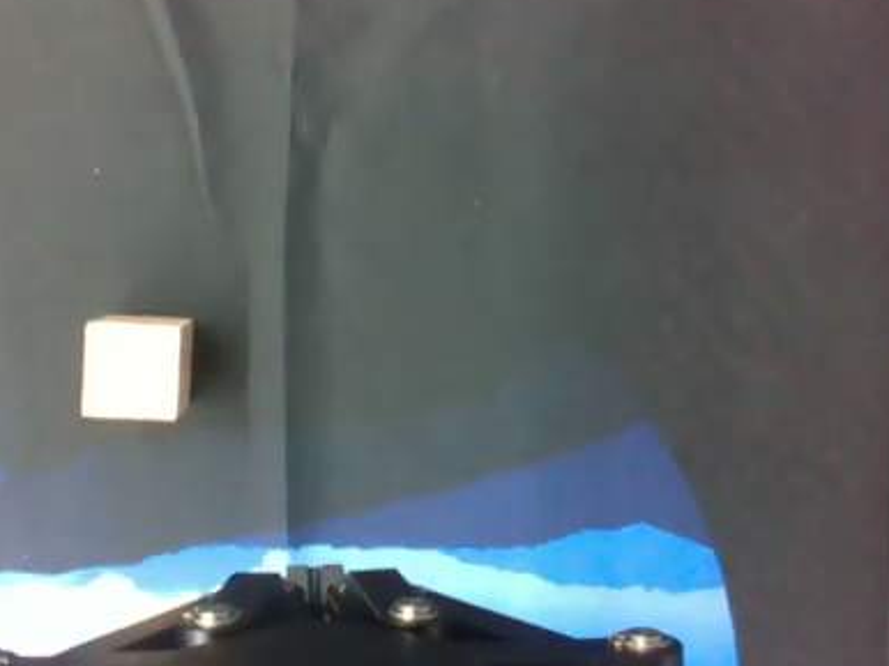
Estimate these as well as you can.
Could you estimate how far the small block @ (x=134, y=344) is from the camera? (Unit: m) Approximately 0.33 m.
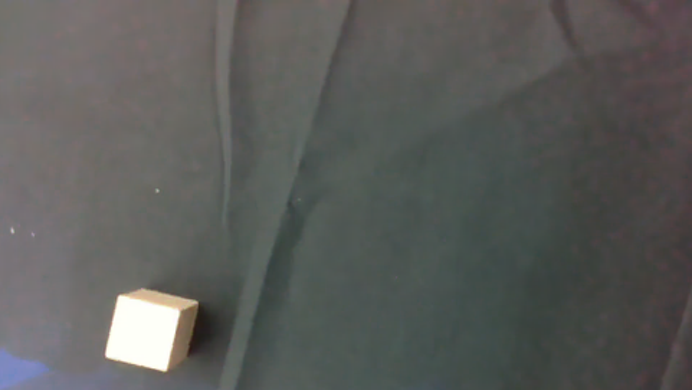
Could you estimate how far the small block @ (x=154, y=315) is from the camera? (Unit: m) Approximately 0.31 m.
